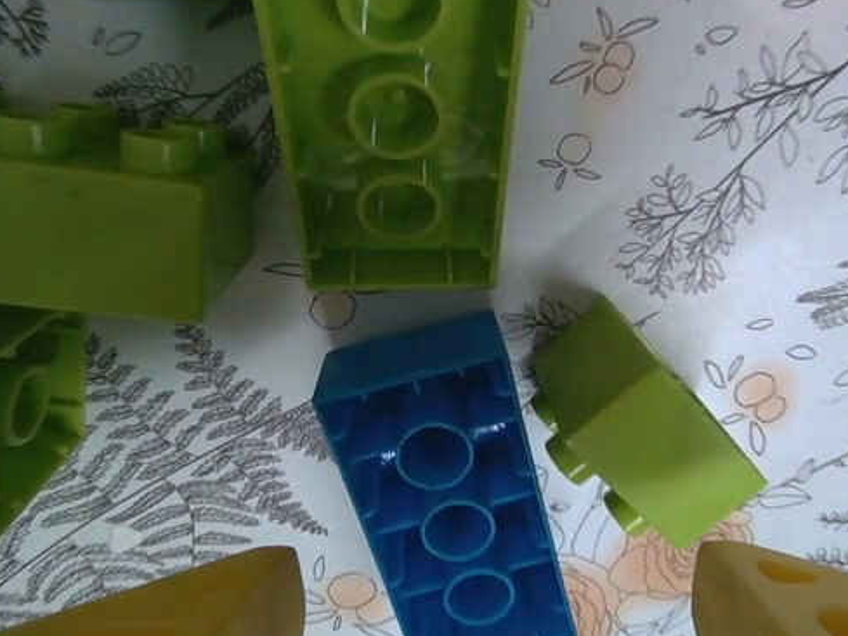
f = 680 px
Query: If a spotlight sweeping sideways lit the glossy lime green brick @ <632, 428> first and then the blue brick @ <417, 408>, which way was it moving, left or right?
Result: left
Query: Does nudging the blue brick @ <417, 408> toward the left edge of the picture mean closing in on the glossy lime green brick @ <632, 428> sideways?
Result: no
